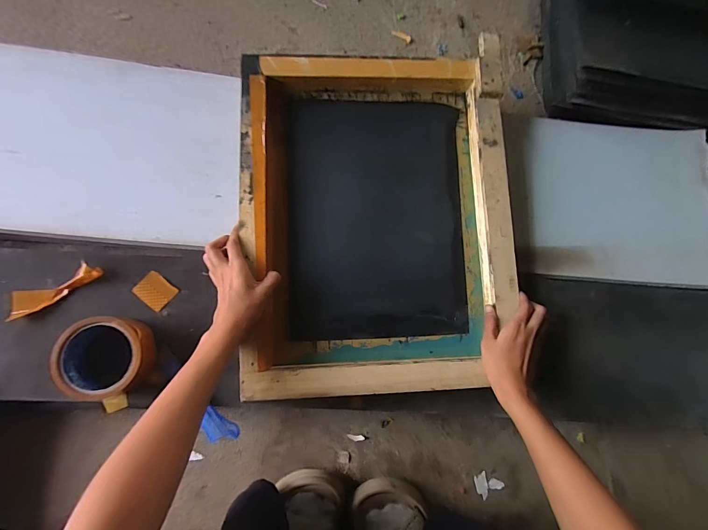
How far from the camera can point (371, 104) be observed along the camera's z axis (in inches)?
21.53

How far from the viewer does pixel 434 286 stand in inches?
19.99

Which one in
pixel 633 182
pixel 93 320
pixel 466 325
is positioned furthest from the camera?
pixel 633 182

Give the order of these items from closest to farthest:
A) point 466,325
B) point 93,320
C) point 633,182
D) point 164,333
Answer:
point 93,320 < point 164,333 < point 466,325 < point 633,182

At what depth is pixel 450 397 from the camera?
1.764 feet

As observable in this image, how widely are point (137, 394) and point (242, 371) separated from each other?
0.141 meters

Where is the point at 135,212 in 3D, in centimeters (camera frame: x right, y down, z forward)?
(-30.7, -7.3, 49.1)

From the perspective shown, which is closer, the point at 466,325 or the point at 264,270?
the point at 264,270

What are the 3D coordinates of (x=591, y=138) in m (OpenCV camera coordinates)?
(0.387, -0.206, 0.571)

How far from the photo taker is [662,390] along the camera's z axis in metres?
0.516

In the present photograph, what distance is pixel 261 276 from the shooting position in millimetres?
453

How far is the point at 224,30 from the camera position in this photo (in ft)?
1.982

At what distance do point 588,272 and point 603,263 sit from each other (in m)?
0.031

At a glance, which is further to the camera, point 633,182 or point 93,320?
point 633,182

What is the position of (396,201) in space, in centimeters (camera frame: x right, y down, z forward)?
(6.3, -9.4, 51.9)

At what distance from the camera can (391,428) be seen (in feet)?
1.724

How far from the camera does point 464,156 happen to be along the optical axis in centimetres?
53.8

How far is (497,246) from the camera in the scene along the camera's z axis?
485 mm

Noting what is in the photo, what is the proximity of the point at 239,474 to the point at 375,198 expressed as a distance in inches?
17.31

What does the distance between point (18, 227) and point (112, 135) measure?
0.174 meters

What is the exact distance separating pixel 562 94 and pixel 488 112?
0.180m

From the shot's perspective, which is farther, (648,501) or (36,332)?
(648,501)

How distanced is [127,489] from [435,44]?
0.764 meters
